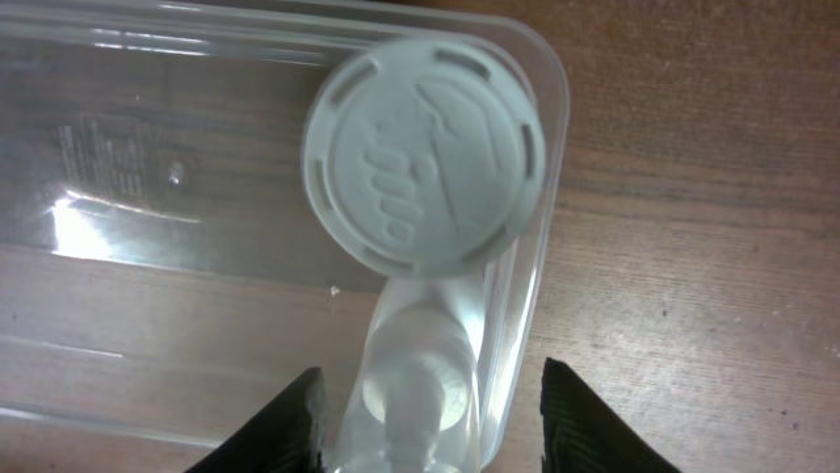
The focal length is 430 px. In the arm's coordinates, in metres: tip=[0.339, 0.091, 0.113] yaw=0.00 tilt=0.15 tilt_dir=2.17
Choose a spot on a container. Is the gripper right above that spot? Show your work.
Container: at (185, 291)
Spot straight below the gripper: (438, 231)
Error right in the picture ≈ -0.141 m
Error up in the picture ≈ -0.040 m
Picture right, in the arm's axes = (cos(yaw), sin(yaw)) = (cos(0.00), sin(0.00)) = (1.000, 0.000)
Picture up, in the arm's axes = (-sin(yaw), cos(yaw)) = (0.000, 1.000)
Move = error right · picture right + error up · picture up = -0.141 · (1.000, 0.000) + (-0.040) · (0.000, 1.000) = (-0.141, -0.040) m
Goal = tip + move = (0.339, 0.091) + (-0.141, -0.040) = (0.198, 0.051) m
Distance to move = √((-0.141)² + (-0.040)²) = 0.147 m
Lined up (within 0.02 m)? 0.147 ≥ 0.02, so no
